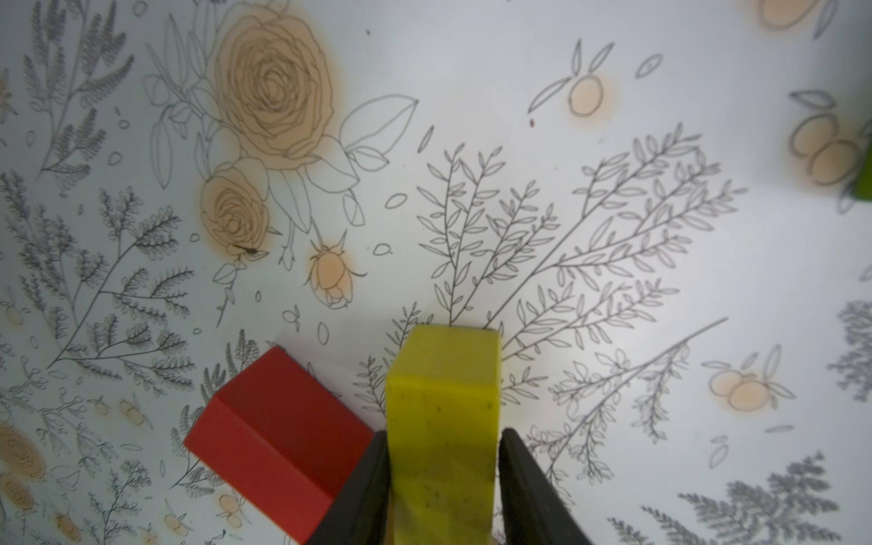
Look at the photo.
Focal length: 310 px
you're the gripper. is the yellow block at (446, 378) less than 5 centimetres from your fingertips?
yes
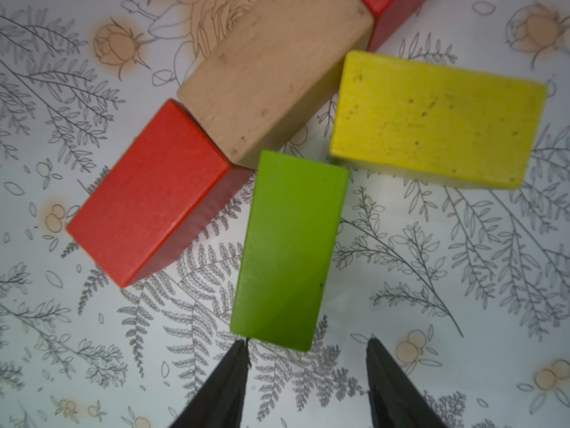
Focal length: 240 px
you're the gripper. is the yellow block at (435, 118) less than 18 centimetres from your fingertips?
yes
